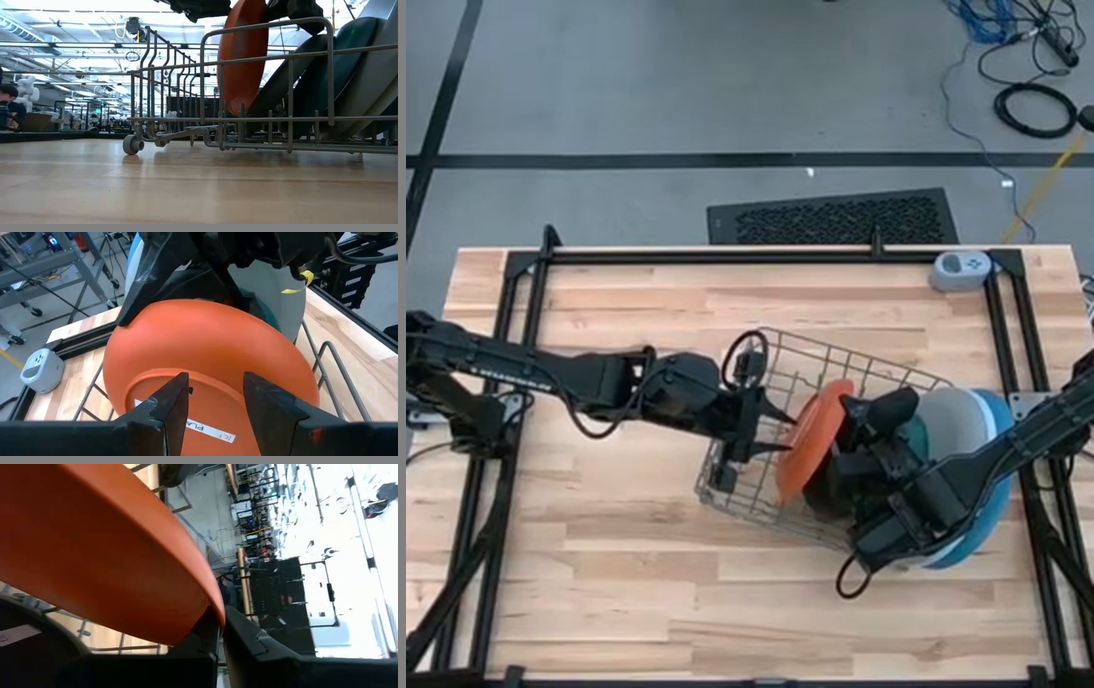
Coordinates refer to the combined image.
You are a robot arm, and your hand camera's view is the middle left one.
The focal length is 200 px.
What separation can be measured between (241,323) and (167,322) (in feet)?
0.158

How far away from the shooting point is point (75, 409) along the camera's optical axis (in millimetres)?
420

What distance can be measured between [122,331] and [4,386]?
2433 mm

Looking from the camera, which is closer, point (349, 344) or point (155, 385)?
point (155, 385)

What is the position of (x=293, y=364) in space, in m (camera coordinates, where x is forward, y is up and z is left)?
(0.127, -0.012, -0.058)

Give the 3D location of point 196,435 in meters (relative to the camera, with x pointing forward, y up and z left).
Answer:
(0.154, -0.069, 0.004)

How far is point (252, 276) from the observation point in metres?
0.174

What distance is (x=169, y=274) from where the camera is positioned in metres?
0.146

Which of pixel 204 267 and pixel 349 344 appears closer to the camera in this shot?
pixel 204 267

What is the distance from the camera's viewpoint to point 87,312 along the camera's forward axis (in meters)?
2.402

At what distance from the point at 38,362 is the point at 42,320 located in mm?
2679

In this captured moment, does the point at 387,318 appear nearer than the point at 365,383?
No

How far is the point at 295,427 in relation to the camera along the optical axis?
2.39 inches

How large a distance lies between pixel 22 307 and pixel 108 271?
154.4cm

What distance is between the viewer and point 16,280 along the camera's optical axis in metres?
1.813

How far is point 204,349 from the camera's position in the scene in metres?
0.126

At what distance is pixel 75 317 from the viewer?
243.2 centimetres
